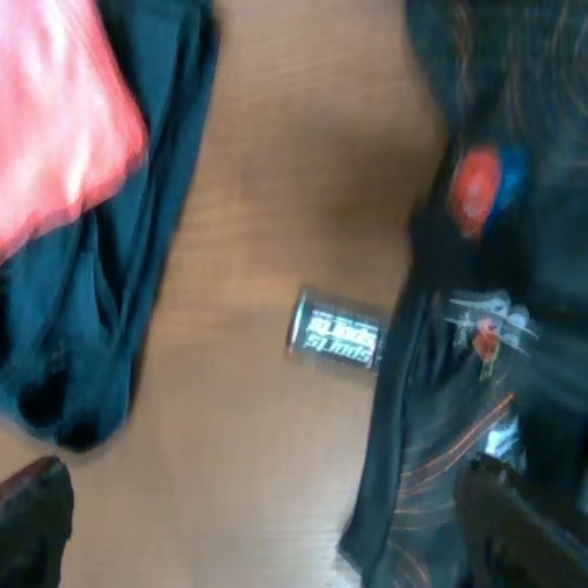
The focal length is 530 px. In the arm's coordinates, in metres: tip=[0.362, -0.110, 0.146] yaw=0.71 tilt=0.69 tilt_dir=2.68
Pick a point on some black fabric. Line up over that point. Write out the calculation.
Black fabric: at (41, 358)
Spot straight below the gripper: (365, 427)
Error right in the image ≈ -0.144 m
Error up in the image ≈ 0.029 m
Image right, in the arm's axes = (cos(yaw), sin(yaw)) = (cos(0.71), sin(0.71)) = (0.758, 0.652)
Image up, in the arm's axes = (-sin(yaw), cos(yaw)) = (-0.652, 0.758)
Move = error right × image right + error up × image up = -0.144 × (0.758, 0.652) + 0.029 × (-0.652, 0.758) = (-0.128, -0.072) m
Target = tip + move = (0.362, -0.110) + (-0.128, -0.072) = (0.234, -0.182) m
Length of the move = √((-0.128)² + (-0.072)²) = 0.147 m
Lined up already (within 0.02 m)? 0.147 ≥ 0.02, so no
